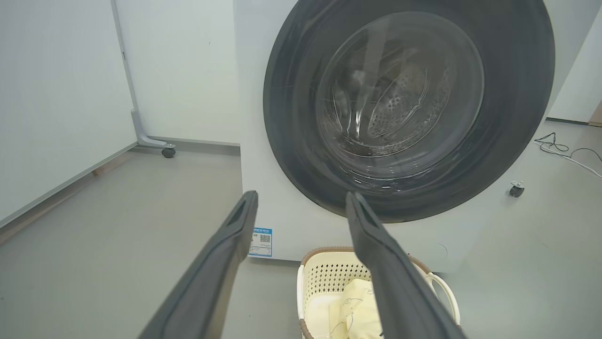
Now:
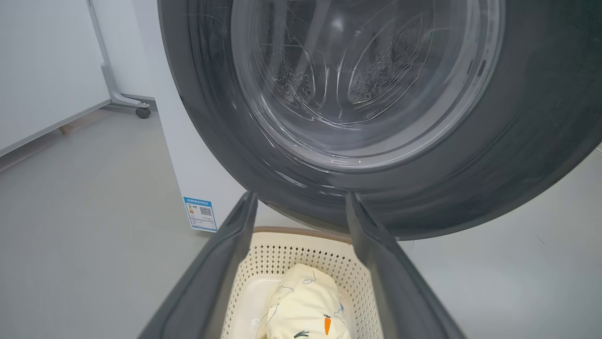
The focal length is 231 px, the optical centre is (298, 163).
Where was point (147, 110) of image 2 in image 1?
[173, 150]
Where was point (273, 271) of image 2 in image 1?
[334, 289]
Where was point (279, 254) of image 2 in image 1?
[336, 272]
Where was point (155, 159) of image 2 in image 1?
[191, 196]
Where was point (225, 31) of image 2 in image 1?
[309, 96]
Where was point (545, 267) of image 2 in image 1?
[551, 266]
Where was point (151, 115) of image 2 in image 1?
[176, 154]
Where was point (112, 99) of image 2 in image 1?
[139, 141]
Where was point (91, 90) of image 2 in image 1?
[122, 134]
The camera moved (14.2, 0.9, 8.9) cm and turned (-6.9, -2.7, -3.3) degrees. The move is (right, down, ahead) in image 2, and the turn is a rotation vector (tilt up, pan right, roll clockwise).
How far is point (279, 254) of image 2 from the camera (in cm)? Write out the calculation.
Same point in image 1: (336, 272)
Lens distortion: small
Corrected for the turn = (336, 272) rotated by (6.9, 2.7, 3.3) degrees = (340, 243)
Disparity in x = 340 − 279 = 61 px
Pixels from centre = 340 − 298 = 42 px
Depth = (focal length × move right − pixels from centre × move ahead) ÷ disparity = (231 × 14.2 − 42 × 8.9) ÷ 61 = (3280.2 − 373.8) ÷ 61 = 2906.4 ÷ 61 = 47.6 cm
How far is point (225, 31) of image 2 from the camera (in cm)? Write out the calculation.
Same point in image 1: (309, 96)
Lens distortion: small
Corrected for the turn = (309, 96) rotated by (6.9, 2.7, 3.3) degrees = (326, 65)
Disparity in x = 326 − 225 = 101 px
Pixels from centre = 326 − 298 = 28 px
Depth = (focal length × move right − pixels from centre × move ahead) ÷ disparity = (231 × 14.2 − 28 × 8.9) ÷ 101 = (3280.2 − 249.2) ÷ 101 = 3031 ÷ 101 = 30.0 cm
